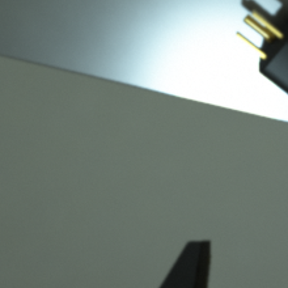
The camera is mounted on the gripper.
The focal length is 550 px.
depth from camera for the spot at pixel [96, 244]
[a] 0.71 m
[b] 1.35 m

b

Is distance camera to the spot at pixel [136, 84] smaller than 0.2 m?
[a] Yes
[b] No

b

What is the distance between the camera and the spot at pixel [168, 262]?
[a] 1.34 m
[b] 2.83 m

a

